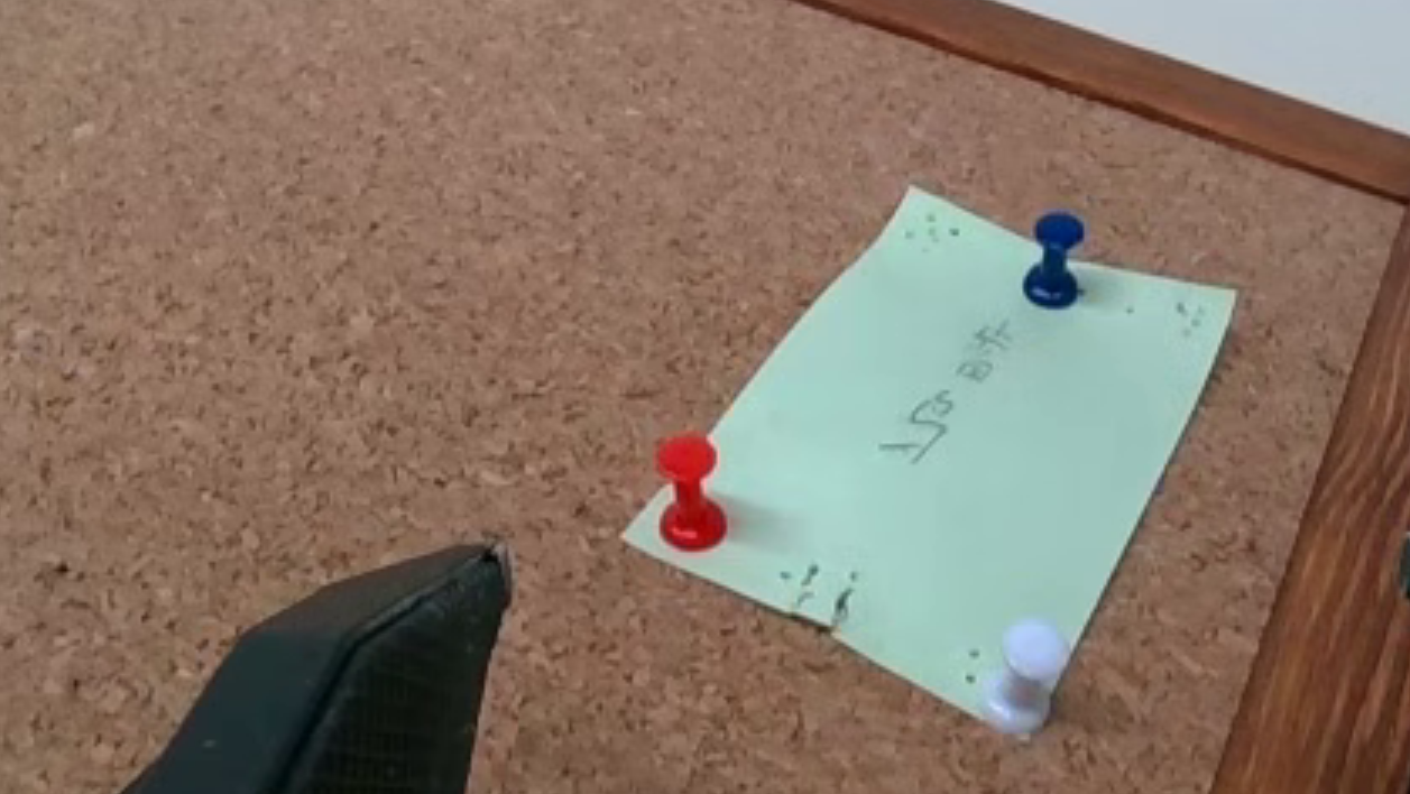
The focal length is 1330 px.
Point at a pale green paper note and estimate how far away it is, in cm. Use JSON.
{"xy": [943, 449], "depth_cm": 17.2}
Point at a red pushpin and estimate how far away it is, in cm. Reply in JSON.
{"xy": [694, 523], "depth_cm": 15.8}
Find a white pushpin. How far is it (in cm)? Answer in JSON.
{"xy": [1017, 701], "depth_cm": 14.3}
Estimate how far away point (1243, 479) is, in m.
0.17
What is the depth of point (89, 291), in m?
0.18
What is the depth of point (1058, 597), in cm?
15.7
